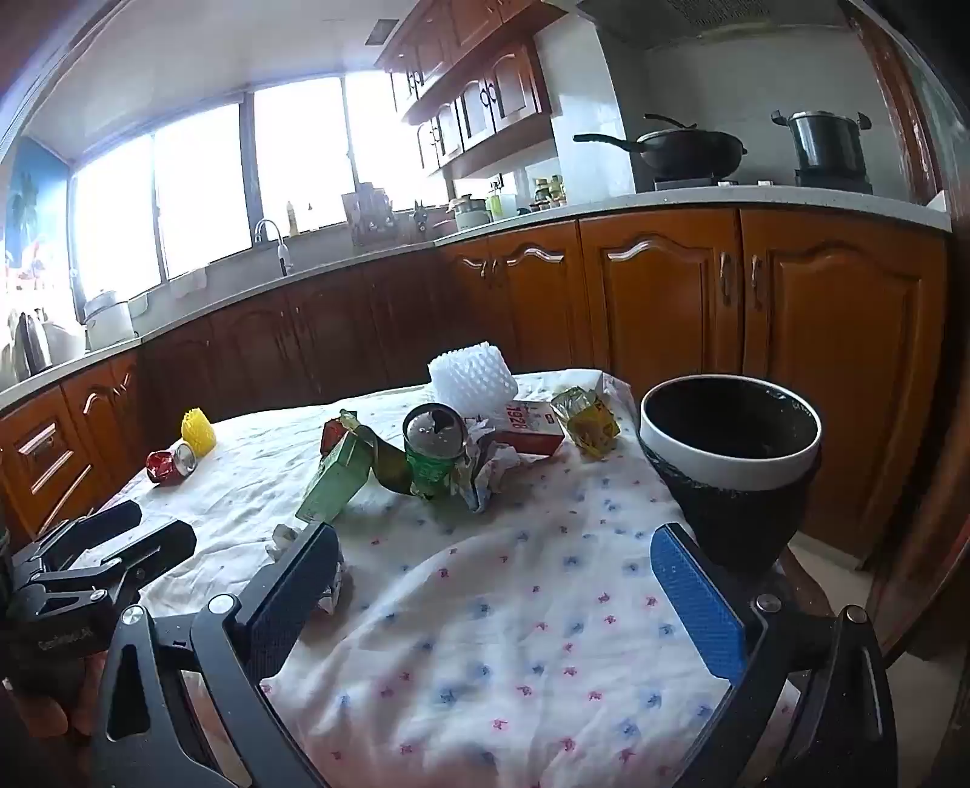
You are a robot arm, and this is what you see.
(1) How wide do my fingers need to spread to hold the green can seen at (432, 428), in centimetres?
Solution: Best guess: 4.5 cm.
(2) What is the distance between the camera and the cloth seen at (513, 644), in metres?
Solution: 0.181 m.
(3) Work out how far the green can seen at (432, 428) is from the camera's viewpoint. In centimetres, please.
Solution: It's roughly 28.4 cm from the lens.
